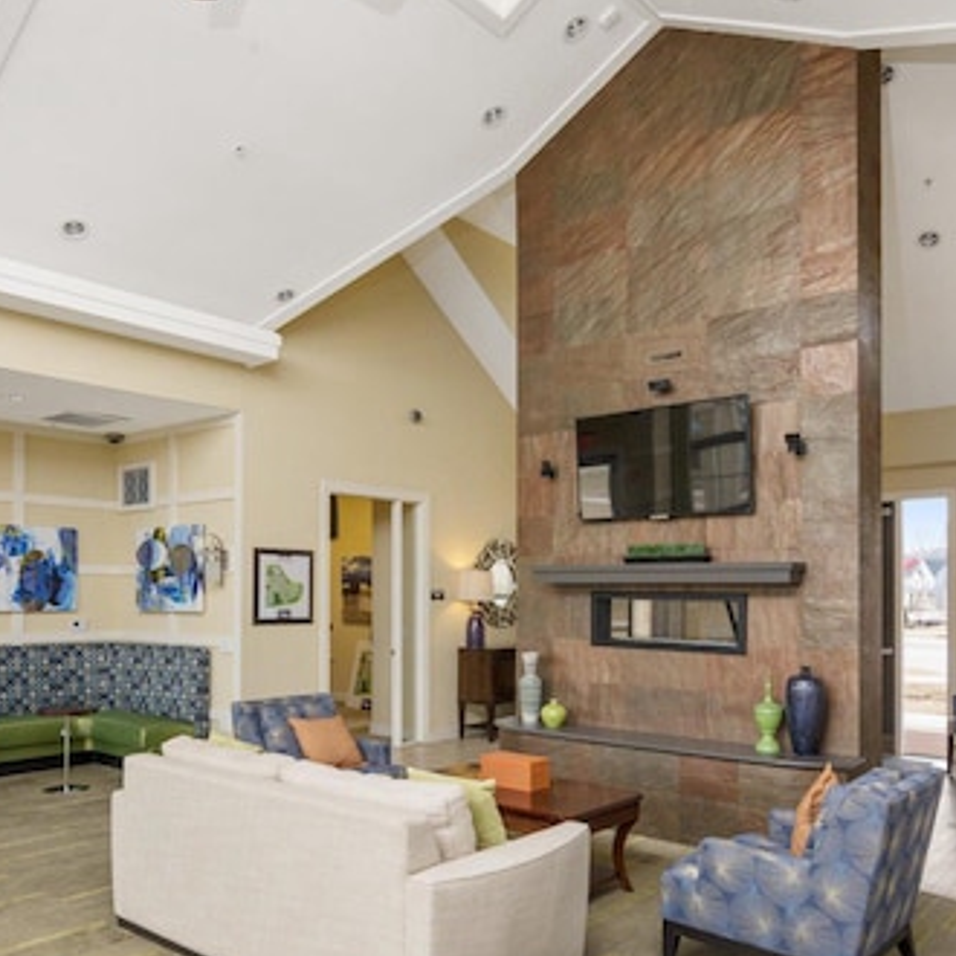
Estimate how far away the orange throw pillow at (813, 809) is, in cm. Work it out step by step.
Edge pixels: (832, 764), (790, 852)
Physical span ≈ 36.2 cm
Span in pixels = √((832 - 790)² + (852 - 764)²) = 98 px
Focal length ≈ 930 px
Depth = focal length × physical span / span in pixels = 930 × 36.2 / 98 = 343.5 cm
